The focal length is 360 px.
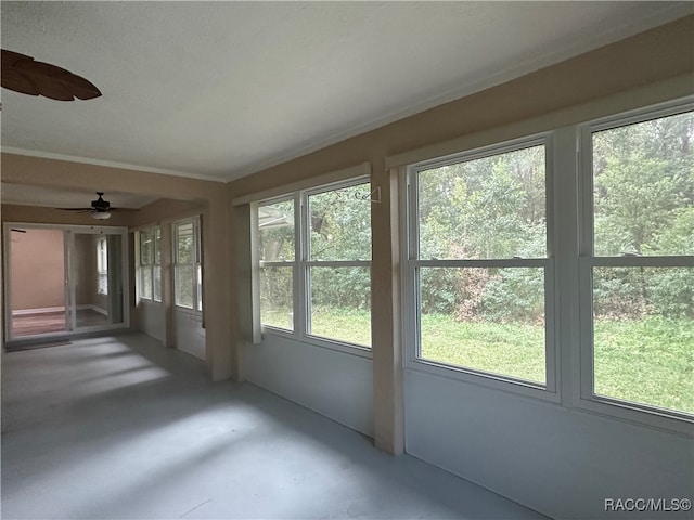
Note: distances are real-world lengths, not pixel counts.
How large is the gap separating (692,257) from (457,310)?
119 centimetres

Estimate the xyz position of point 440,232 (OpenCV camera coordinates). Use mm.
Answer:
(651, -192, 2490)

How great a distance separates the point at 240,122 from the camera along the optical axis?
2.75m

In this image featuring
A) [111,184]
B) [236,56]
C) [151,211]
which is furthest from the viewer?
[151,211]

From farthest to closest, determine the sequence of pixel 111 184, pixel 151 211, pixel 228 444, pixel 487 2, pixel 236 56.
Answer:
1. pixel 151 211
2. pixel 111 184
3. pixel 228 444
4. pixel 236 56
5. pixel 487 2

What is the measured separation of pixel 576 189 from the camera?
6.13 feet

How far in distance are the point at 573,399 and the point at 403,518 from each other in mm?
1117

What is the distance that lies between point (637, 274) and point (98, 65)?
291 centimetres

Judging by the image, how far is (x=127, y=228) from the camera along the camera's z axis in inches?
306

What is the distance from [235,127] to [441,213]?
174cm

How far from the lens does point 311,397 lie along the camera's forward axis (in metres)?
3.48

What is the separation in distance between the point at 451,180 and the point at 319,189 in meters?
1.37

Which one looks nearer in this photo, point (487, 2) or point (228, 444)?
point (487, 2)

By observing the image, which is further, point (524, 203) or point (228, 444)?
point (228, 444)

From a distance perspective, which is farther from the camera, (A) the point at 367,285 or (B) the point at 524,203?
(A) the point at 367,285

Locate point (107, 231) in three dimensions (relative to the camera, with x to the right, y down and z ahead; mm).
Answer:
(-5113, -614, 7676)

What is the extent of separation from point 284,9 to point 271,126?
1415mm

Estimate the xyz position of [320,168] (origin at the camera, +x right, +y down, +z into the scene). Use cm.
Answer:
(-24, -84, 328)

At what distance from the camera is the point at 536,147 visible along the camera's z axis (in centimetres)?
205

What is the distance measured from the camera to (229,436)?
9.62ft

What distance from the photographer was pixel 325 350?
333 cm

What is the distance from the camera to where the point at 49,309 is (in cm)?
973

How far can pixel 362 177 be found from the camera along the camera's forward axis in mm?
2910
